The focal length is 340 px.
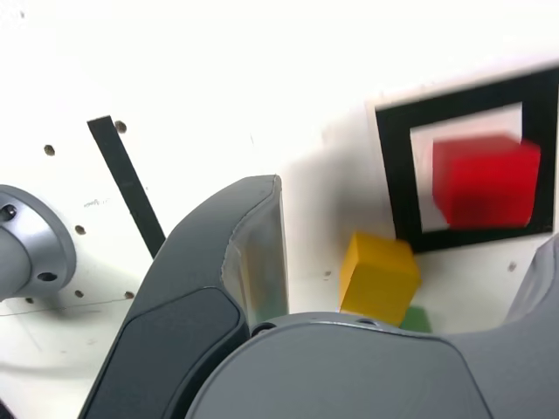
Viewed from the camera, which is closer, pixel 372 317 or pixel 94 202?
pixel 372 317

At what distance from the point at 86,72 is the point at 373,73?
0.18 meters

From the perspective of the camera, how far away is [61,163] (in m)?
0.25

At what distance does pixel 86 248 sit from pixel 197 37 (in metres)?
0.19

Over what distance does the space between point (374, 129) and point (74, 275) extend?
0.910 feet

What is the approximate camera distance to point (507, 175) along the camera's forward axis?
0.559 ft

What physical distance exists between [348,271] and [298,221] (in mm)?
50

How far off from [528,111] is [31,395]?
54.3cm

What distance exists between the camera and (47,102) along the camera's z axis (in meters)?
0.24

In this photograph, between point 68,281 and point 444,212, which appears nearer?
point 444,212

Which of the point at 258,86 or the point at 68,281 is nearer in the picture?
the point at 258,86

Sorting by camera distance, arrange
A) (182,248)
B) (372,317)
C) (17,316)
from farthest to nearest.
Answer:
(17,316)
(372,317)
(182,248)

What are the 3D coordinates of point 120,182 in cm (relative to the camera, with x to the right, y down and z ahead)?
(-11.7, -2.0, 25.4)

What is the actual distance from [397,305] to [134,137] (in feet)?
0.69

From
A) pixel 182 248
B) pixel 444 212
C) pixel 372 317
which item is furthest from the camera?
pixel 372 317

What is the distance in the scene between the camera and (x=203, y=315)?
0.227 feet

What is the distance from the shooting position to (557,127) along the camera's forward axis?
0.637 feet

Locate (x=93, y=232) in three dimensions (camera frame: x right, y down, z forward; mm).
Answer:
(-149, 18, 277)

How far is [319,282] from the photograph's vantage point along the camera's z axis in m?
0.26

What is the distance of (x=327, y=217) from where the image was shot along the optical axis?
23.9 centimetres

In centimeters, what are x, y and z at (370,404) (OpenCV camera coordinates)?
(1.4, 2.8, 4.9)

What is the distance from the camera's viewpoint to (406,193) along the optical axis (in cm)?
22.4

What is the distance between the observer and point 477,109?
197 mm
